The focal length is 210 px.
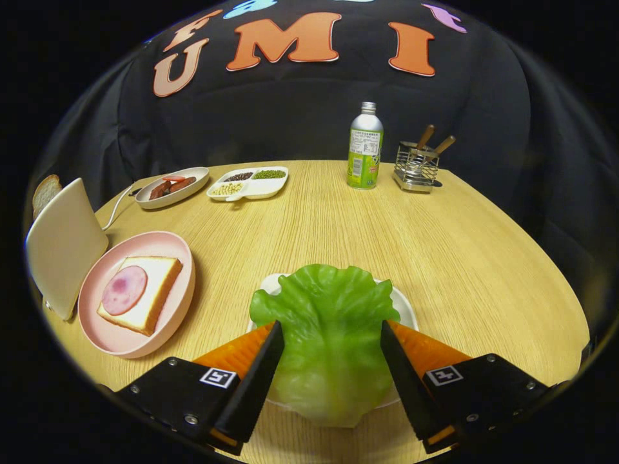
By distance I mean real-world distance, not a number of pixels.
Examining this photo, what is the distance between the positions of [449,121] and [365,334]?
79.8 cm

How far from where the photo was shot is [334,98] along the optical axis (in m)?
0.55

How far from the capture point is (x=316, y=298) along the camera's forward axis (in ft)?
0.53

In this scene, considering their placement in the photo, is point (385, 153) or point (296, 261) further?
point (385, 153)

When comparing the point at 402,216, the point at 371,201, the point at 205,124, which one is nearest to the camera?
the point at 402,216

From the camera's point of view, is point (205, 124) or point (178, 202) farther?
point (205, 124)

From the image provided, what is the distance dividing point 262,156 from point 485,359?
805mm

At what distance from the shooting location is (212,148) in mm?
707

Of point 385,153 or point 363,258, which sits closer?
point 363,258

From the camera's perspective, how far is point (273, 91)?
0.54 meters

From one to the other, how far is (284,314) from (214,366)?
8.1 centimetres

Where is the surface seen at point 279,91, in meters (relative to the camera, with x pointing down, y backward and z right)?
(-0.533, -0.542, -0.116)

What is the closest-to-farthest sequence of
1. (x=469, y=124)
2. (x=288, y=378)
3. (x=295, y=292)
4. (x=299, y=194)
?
(x=288, y=378) → (x=295, y=292) → (x=299, y=194) → (x=469, y=124)

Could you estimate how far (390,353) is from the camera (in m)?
0.10

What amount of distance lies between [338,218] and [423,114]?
1.917 ft

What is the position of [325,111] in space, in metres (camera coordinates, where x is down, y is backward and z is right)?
(-0.453, -0.582, 0.041)

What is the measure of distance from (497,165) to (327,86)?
27.36 inches

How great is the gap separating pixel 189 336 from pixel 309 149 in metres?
0.69

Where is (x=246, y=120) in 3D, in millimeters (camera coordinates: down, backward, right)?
(-450, -623, -232)

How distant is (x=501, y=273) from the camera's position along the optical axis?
0.19 metres

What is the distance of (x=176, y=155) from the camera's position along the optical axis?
74.1cm

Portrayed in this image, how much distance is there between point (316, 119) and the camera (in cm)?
60.5

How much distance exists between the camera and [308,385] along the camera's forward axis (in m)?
0.10
